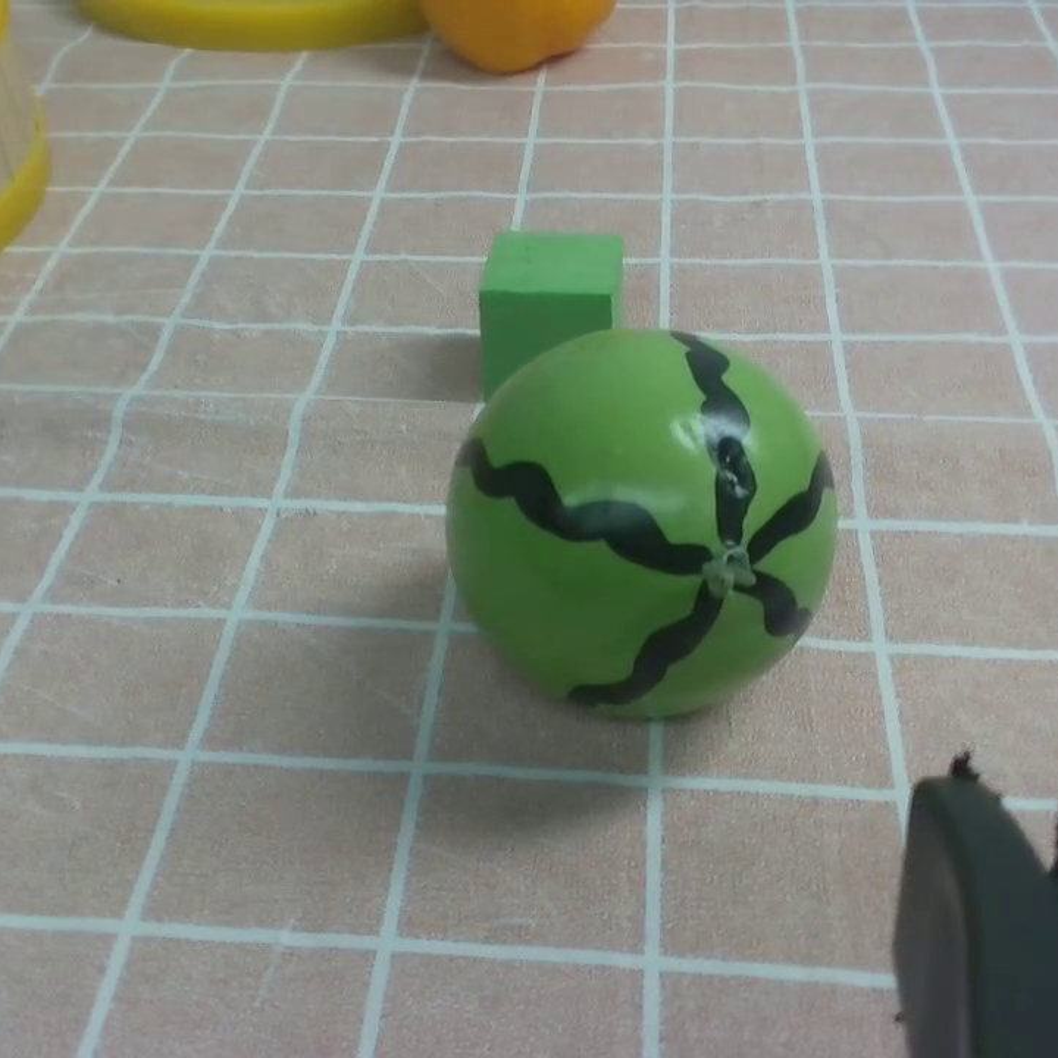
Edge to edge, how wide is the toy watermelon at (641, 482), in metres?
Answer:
0.074 metres, roughly.
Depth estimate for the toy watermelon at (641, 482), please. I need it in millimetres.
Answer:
235 millimetres.
